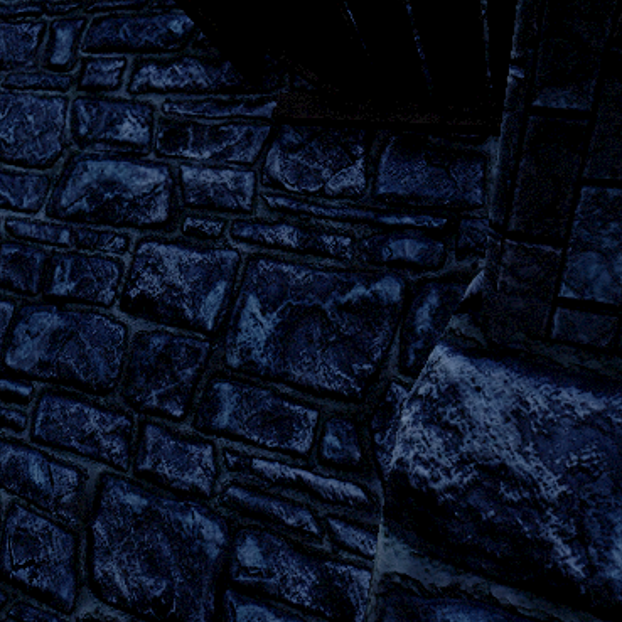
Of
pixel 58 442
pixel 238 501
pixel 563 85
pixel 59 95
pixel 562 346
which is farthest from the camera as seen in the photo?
pixel 59 95

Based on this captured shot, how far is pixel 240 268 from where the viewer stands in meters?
3.74

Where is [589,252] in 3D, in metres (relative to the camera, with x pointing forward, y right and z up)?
(1.47, 0.77, 0.16)

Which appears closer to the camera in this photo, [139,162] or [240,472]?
[240,472]

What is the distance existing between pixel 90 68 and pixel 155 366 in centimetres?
259

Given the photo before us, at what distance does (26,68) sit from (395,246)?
12.3 ft

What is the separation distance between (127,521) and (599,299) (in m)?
3.47

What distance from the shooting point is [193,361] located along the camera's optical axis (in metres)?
3.78

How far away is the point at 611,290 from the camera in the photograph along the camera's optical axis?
1456 millimetres

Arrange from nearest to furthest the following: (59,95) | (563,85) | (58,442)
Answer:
(563,85) < (58,442) < (59,95)

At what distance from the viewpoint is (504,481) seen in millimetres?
1516

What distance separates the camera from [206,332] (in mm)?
3770

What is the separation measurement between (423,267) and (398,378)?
694 millimetres

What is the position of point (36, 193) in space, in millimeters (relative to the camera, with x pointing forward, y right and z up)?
(4496, -2295, 991)

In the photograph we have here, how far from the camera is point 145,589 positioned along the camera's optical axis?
146 inches

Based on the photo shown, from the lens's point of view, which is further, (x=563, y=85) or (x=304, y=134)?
(x=304, y=134)

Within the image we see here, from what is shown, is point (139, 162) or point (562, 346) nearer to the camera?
point (562, 346)

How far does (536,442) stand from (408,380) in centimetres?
175

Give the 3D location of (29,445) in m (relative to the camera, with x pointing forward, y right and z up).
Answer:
(4.21, -2.17, -1.04)

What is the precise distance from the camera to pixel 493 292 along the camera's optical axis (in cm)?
157

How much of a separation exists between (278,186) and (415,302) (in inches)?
49.3

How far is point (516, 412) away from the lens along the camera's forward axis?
1.52m

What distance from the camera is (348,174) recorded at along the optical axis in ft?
11.6
